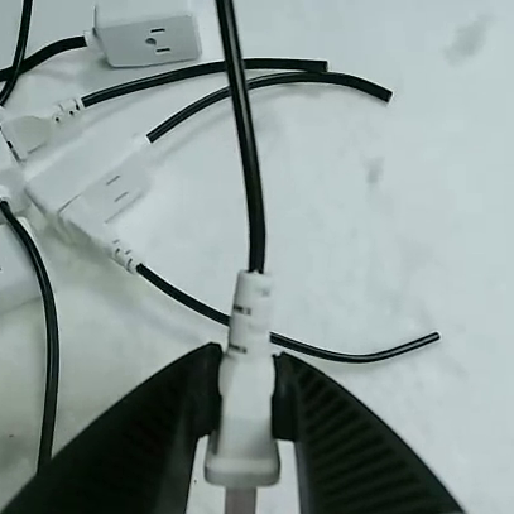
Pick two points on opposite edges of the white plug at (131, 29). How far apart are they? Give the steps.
Actual size ≈ 5.0 cm
Endpoints: (92, 29), (197, 29)
Apparent size = 197 − 92 = 105 px
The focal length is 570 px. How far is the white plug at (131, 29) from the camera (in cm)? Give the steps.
Depth = focal length × actual size / apparent size = 570 × 5.0 / 105 = 27.1 cm
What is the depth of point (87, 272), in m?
0.251
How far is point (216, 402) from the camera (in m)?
0.127
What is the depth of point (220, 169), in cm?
26.7
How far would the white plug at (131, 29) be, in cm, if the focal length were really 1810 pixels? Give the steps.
Depth = focal length × actual size / apparent size = 1810 × 5.0 / 105 = 86.2 cm
